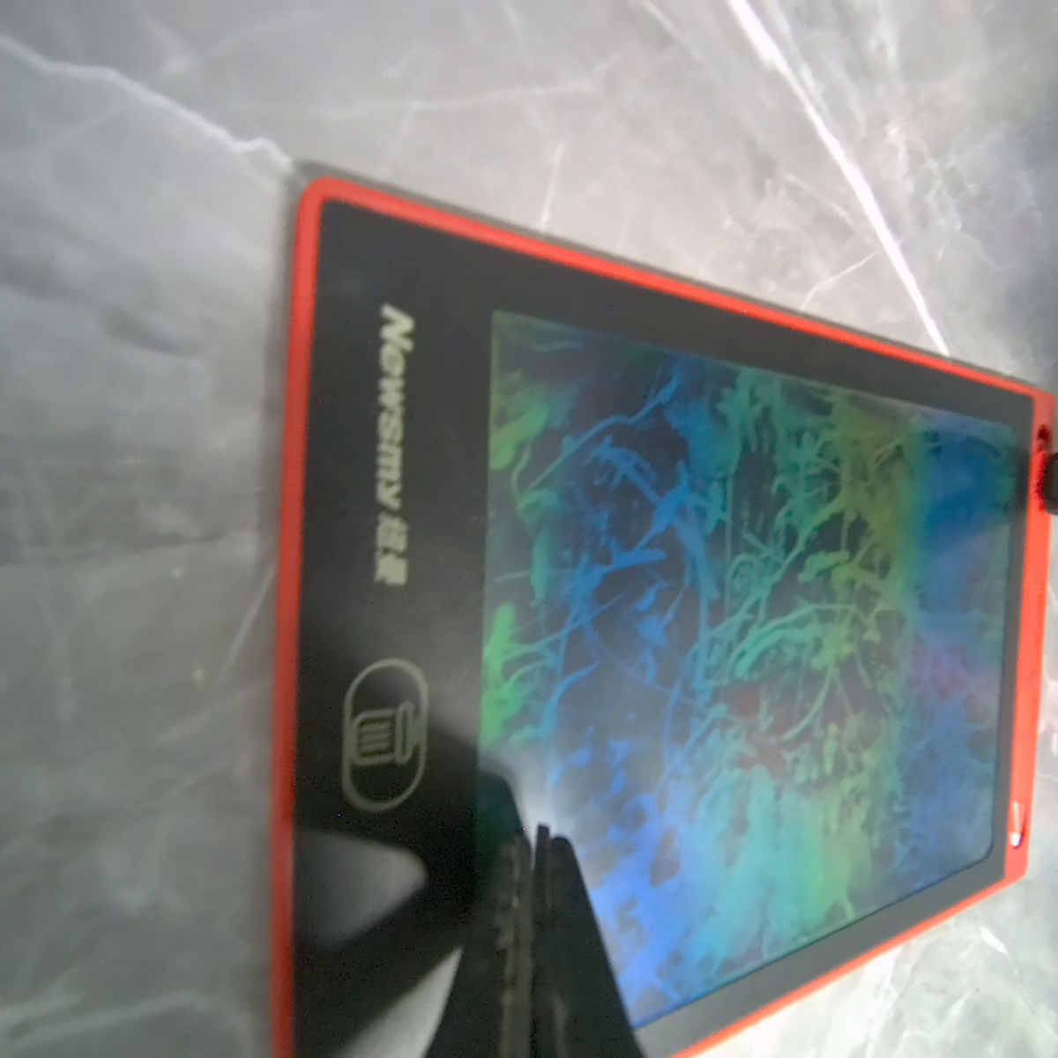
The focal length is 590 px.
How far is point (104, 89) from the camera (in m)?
0.069
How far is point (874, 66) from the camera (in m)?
0.133
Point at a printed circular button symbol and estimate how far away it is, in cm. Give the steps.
Pixel: (386, 703)
Edges: (383, 811), (387, 659)
Size in the image = √((387 − 383)² + (811 − 659)²) = 152 px
Physical size ≈ 2.1 cm
Depth = focal length × physical size ÷ size in the image = 590 × 2.1 ÷ 152 = 8.2 cm
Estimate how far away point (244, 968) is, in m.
0.080
